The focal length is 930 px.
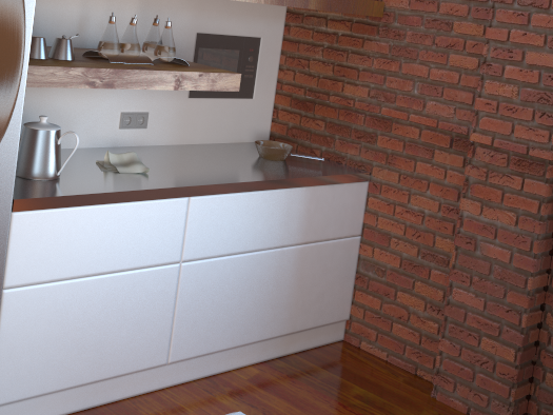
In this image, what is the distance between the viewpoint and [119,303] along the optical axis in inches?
146

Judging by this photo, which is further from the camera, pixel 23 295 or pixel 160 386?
pixel 160 386

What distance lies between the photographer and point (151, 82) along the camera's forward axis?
11.8 feet

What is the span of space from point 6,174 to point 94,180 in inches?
21.0

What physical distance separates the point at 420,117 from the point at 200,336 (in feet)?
4.70

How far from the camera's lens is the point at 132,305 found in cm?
375

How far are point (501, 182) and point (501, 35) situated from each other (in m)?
0.63

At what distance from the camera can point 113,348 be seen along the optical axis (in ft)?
12.3

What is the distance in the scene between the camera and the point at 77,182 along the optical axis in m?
3.59

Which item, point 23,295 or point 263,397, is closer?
point 23,295

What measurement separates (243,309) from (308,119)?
1.17m

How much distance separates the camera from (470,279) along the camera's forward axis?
4.16 metres

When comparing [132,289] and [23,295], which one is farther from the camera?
[132,289]

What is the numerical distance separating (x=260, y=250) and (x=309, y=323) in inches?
22.5

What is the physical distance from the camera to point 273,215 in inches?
166

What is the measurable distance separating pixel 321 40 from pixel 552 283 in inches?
65.9

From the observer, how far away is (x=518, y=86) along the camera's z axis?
390cm

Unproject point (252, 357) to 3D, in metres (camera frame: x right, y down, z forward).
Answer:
(-0.11, 0.67, 4.38)

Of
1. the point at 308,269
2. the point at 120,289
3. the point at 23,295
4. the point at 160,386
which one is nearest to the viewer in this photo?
the point at 23,295

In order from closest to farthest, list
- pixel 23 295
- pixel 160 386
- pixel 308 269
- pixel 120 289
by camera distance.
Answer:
pixel 23 295, pixel 120 289, pixel 160 386, pixel 308 269

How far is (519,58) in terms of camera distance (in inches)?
153

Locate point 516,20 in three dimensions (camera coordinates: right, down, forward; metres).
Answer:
(1.01, -0.78, 3.86)

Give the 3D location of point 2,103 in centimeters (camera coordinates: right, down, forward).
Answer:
(-26, -10, 87)
